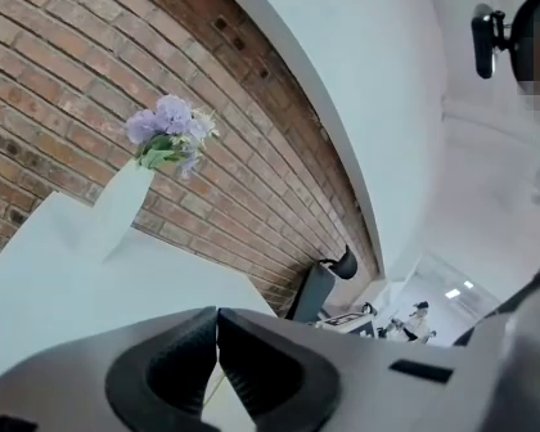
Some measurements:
pixel (133, 333) z distance from camera ... 0.06 m
depth reading for pixel (356, 103) ... 0.65 m
pixel (70, 202) z-depth ... 0.32 m
which nearer pixel (288, 106) vs pixel (53, 190) ... pixel (53, 190)
depth to pixel (358, 187) ... 1.01 m
sensor-to-pixel (99, 262) distance ... 0.27 m
